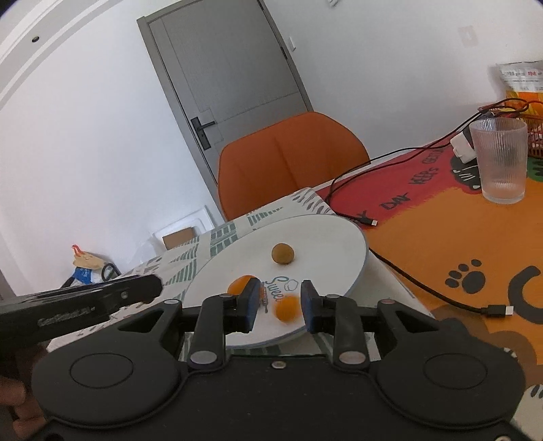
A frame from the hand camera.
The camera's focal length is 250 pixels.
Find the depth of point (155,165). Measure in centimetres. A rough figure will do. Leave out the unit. 158
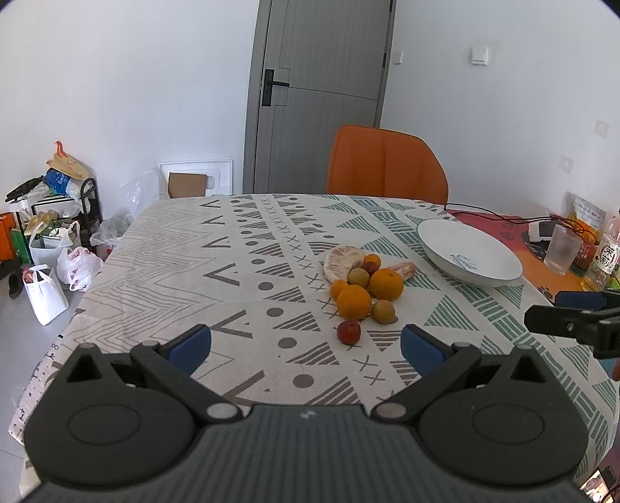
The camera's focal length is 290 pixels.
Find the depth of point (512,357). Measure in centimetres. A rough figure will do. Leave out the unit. 7
